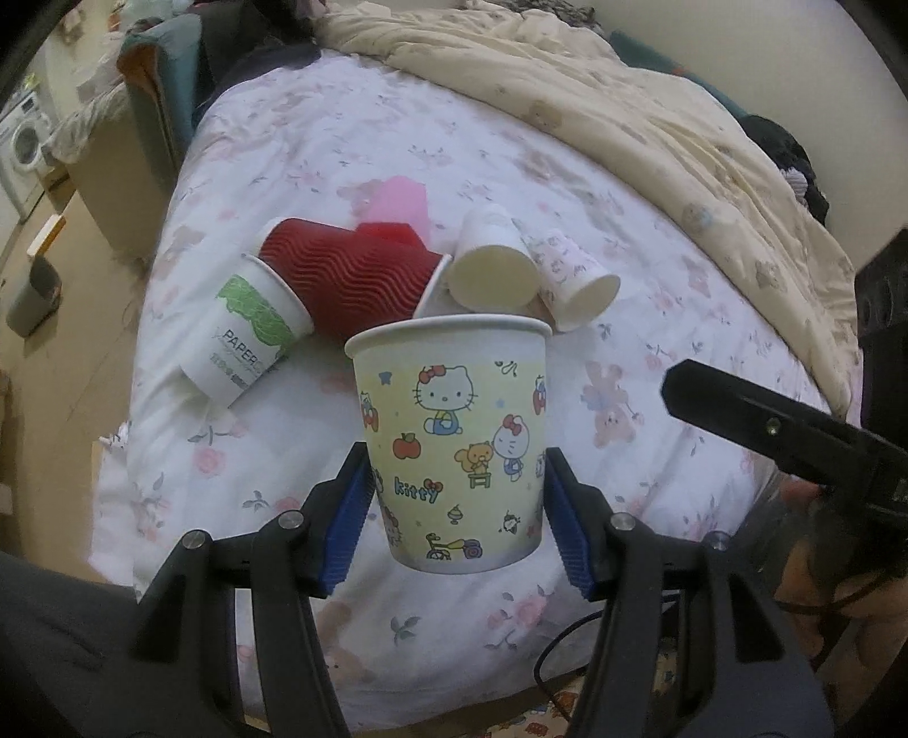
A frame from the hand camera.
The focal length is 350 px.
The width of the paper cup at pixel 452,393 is 5 cm.
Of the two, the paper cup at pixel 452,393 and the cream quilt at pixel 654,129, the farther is the cream quilt.
